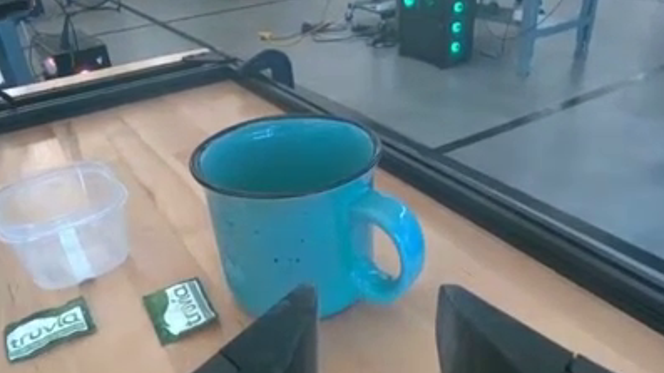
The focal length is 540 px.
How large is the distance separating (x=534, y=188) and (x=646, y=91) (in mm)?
1317

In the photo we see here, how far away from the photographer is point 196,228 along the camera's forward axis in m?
0.434

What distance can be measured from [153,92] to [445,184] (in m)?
0.459

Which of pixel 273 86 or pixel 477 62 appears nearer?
pixel 273 86

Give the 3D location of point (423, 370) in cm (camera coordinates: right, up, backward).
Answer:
(5.0, -9.9, -28.8)

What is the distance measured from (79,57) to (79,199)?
8.330 ft

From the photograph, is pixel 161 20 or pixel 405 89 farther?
pixel 161 20

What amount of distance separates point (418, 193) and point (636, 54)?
359.9 centimetres

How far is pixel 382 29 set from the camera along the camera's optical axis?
404.9 centimetres

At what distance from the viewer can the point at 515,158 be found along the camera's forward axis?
239.4 centimetres

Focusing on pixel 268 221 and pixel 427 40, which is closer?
pixel 268 221

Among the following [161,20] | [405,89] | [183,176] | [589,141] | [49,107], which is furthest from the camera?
[161,20]

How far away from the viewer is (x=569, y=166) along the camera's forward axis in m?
2.303

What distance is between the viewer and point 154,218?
1.480 feet

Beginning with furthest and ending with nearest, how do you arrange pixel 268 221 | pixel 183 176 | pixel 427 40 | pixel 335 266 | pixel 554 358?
1. pixel 427 40
2. pixel 183 176
3. pixel 335 266
4. pixel 268 221
5. pixel 554 358

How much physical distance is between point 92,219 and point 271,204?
150 millimetres

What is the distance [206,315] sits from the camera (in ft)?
1.101

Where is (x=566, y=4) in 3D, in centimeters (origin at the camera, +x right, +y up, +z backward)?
(155.3, 120.5, -372.0)

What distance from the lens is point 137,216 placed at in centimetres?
45.5

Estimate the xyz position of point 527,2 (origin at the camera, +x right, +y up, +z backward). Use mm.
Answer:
(1175, 1102, -3372)

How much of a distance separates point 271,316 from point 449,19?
11.706ft

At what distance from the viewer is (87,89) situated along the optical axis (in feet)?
2.410

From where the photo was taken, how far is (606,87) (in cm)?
307.5
